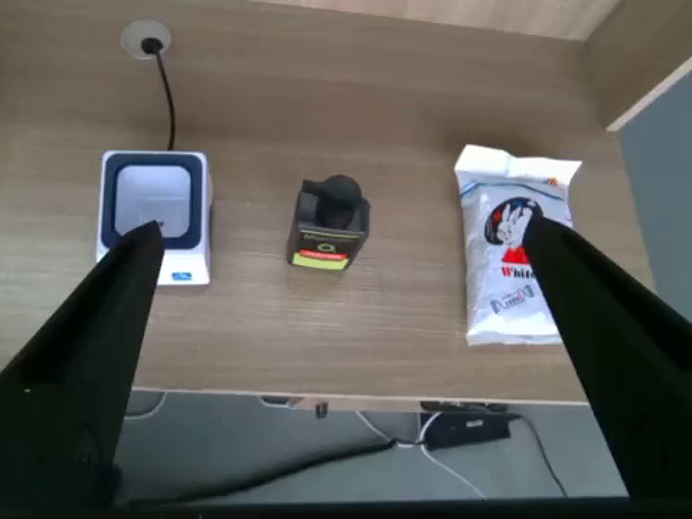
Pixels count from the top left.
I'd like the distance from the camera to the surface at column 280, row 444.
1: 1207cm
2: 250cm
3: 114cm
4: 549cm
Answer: 3
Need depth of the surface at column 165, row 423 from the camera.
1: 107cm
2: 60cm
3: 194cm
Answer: 1
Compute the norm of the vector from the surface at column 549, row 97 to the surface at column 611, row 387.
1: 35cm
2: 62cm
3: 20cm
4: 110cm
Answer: 2
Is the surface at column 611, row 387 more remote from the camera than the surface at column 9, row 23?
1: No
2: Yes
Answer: 1
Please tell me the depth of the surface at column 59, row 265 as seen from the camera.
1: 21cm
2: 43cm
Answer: 2
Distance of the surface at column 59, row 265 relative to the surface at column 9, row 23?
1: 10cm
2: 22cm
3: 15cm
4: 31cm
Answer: 4
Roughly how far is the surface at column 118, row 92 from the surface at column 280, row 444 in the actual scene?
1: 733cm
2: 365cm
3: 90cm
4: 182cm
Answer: 3
